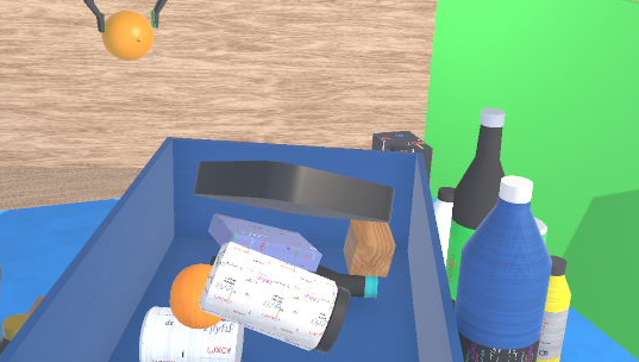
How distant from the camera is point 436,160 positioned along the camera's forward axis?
1.57 meters

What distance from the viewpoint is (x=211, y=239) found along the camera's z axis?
1256mm

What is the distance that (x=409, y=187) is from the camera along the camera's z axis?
1204 millimetres

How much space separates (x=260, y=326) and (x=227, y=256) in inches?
3.15

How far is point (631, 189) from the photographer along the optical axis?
1.06 metres

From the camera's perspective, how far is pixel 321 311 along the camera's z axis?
2.598 feet

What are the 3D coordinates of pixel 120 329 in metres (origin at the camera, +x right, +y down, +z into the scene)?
(-0.251, 0.187, 0.993)

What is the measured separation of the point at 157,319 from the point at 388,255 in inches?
12.96

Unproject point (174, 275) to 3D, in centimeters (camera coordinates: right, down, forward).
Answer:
(-21.2, 13.9, 114.5)

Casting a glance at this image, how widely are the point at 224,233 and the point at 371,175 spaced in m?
0.29

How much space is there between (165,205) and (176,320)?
31.6 cm

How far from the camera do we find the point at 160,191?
1143mm

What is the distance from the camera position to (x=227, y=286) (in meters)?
0.79

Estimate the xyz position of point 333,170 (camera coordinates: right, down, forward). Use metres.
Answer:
(0.023, -0.016, 1.201)

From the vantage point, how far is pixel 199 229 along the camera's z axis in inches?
49.33

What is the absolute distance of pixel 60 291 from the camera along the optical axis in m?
0.77
